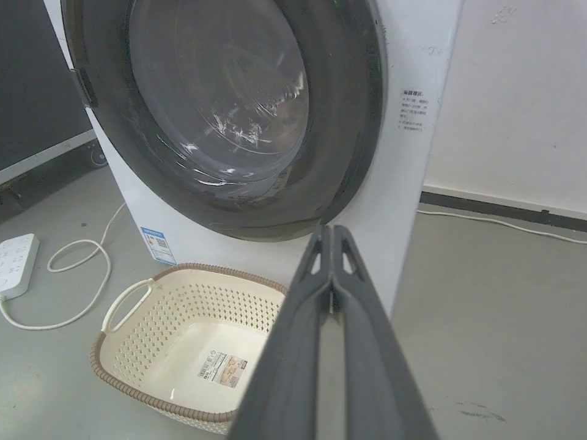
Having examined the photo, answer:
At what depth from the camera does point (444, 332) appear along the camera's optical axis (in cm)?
61.3

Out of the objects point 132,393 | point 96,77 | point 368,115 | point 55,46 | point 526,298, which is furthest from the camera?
point 55,46

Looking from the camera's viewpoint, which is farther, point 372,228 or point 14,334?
point 14,334

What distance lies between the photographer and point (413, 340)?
0.608 metres

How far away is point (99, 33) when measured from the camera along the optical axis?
44.7cm

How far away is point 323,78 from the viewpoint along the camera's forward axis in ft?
1.089

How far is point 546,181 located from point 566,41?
0.366 m

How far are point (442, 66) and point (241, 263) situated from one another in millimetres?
515

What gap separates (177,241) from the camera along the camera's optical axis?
713 mm

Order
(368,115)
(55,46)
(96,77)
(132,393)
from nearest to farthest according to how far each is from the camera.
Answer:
(368,115) < (132,393) < (96,77) < (55,46)

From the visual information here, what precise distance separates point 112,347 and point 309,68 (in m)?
0.528

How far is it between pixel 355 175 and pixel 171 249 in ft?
1.787

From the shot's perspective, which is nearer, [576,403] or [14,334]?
[576,403]

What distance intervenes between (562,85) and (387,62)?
653 mm

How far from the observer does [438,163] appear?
0.881m

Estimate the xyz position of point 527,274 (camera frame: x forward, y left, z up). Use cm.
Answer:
(70.9, -60.7, -14.1)

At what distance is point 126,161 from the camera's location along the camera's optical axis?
1.852 ft

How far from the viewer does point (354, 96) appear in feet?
1.026

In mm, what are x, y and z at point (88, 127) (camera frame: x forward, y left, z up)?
(1215, 789, 359)

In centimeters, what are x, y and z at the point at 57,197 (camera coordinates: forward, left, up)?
(117.4, 87.5, 8.3)

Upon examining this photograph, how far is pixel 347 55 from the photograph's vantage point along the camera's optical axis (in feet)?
0.982

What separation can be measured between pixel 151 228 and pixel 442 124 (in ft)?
2.664

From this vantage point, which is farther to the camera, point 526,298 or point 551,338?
point 526,298
